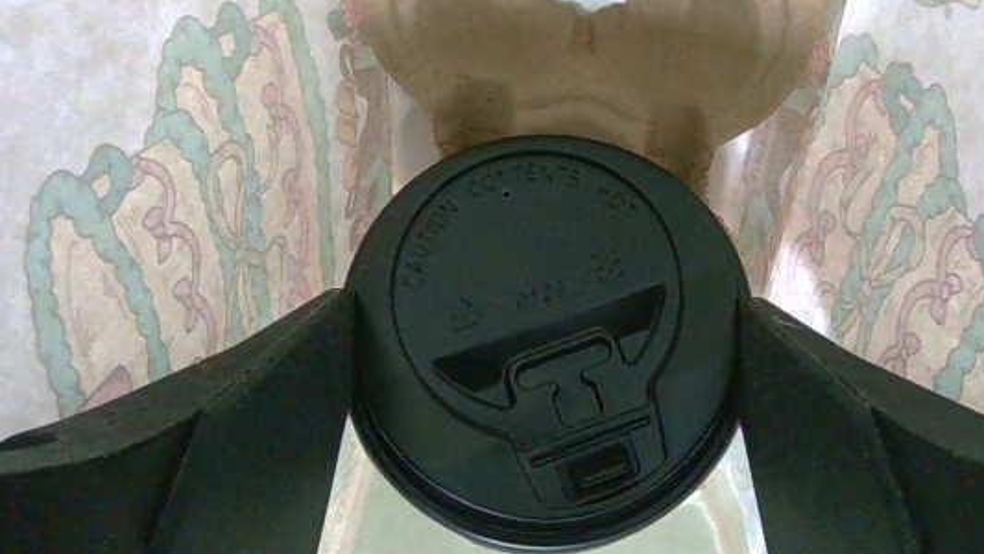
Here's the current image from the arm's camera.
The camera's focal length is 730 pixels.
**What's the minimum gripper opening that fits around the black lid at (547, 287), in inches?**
My estimate is 2.7 inches.

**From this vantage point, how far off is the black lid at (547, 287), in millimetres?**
Close to 137 millimetres.

